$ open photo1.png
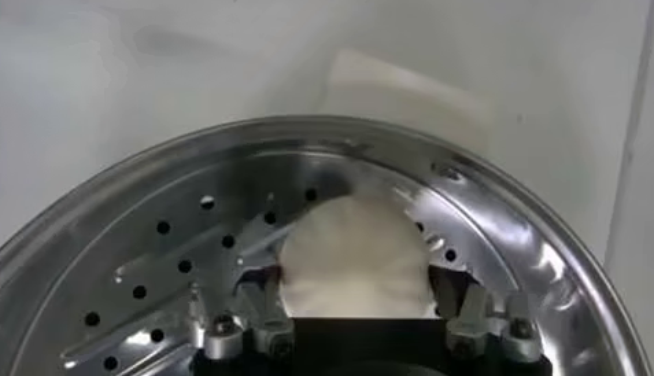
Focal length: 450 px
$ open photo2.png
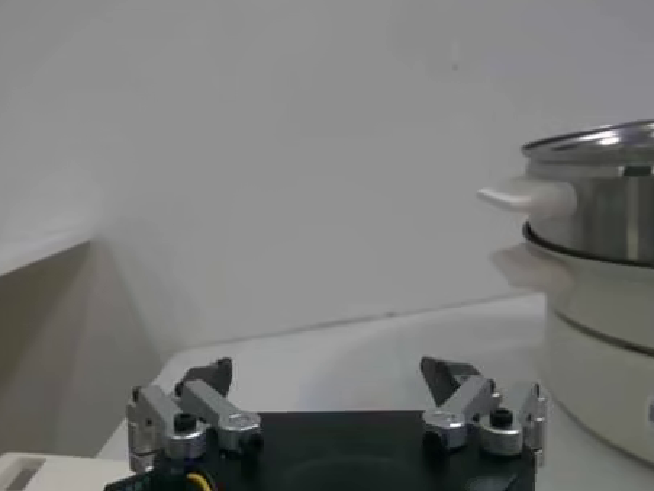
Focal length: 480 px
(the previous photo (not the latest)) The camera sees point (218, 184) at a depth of 23.6 cm.
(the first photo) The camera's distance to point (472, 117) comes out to 20.8 cm.
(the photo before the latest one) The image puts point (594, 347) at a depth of 19.7 cm.
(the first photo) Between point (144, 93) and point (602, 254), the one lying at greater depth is point (602, 254).
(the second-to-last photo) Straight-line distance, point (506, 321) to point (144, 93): 33.9 cm.
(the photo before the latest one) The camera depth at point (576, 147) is 44.5 cm.
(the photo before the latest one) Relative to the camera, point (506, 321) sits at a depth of 15.8 cm.
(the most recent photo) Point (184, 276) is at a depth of 71.4 cm.
